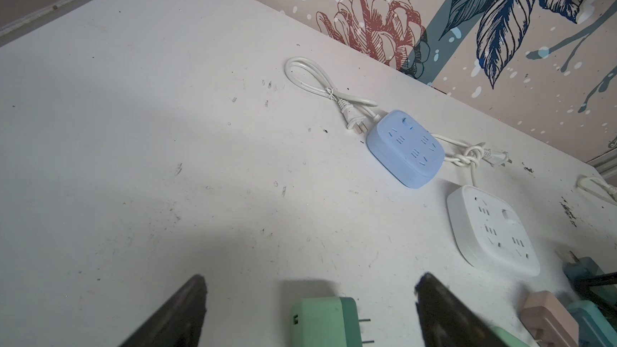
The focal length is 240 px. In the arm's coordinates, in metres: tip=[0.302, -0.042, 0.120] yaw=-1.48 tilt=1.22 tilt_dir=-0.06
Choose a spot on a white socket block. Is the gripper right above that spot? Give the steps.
White socket block: at (491, 237)
Going straight down, the gripper lands at: (248, 328)
Offset right in the picture ≈ 0.262 m
Offset up in the picture ≈ 0.087 m
Picture right, in the arm's axes = (cos(yaw), sin(yaw)) = (cos(-1.48), sin(-1.48)) = (0.091, -0.996)
Picture up, in the arm's axes = (-sin(yaw), cos(yaw)) = (0.996, 0.091)
Move = offset right × picture right + offset up × picture up = 0.262 × (0.091, -0.996) + 0.087 × (0.996, 0.091) = (0.110, -0.253) m
Goal = tip + move = (0.302, -0.042) + (0.110, -0.253) = (0.412, -0.295) m
Distance to move = √(0.110² + (-0.253)²) = 0.276 m
Lined up (within 0.02 m)? 0.276 ≥ 0.02, so no
